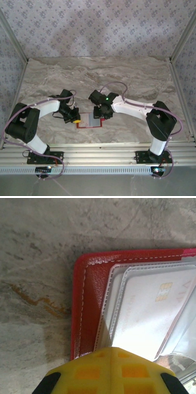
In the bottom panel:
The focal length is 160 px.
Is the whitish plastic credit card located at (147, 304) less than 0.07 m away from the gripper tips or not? yep
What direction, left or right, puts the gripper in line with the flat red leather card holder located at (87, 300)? left
